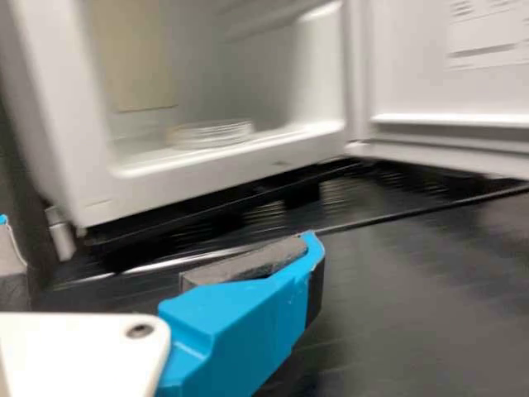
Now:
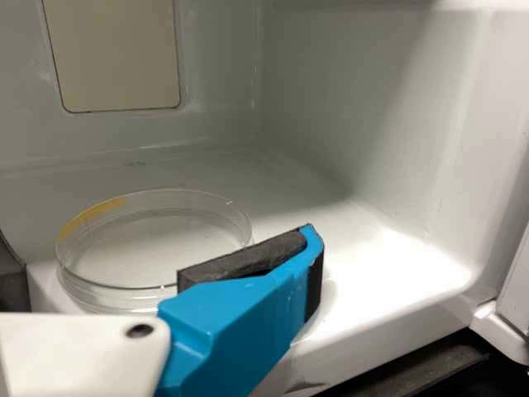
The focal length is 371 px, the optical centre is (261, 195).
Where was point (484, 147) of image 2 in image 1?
[328, 66]
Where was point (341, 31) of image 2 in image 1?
[261, 42]
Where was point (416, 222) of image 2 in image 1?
[315, 115]
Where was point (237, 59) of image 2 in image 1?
[206, 75]
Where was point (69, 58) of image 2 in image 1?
[114, 80]
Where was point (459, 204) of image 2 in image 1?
[327, 95]
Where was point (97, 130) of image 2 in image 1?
[132, 122]
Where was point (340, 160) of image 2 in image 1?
[276, 107]
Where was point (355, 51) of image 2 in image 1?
[270, 49]
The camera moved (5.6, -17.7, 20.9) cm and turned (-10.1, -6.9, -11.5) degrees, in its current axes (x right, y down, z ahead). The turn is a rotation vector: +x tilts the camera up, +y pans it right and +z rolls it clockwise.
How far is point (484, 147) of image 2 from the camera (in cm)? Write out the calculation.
Match in image 1: (328, 66)
Lens distortion: small
Corrected for the turn = (328, 66) rotated by (10.1, 6.9, 11.5) degrees = (417, 4)
Parallax in y = 4 - 147 = -143 px
Pixels from centre = 4 - 195 = -191 px
Depth = (focal length * move down - pixels from centre * move ahead) / parallax = (371 * (-17.7) - (-191) * 20.9) / (-143) = (-6566.7 - (-3991.9)) / (-143) = -2574.8 / (-143) = 18.0 cm
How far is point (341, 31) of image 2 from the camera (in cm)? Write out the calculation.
Match in image 1: (261, 42)
Lens distortion: small
Corrected for the turn = (261, 42) rotated by (10.1, 6.9, 11.5) degrees = (349, -35)
Parallax in y = -35 - 31 = -66 px
Pixels from centre = -35 - 195 = -230 px
Depth = (focal length * move down - pixels from centre * move ahead) / parallax = (371 * (-17.7) - (-230) * 20.9) / (-66) = (-6566.7 - (-4807)) / (-66) = -1759.7 / (-66) = 26.7 cm
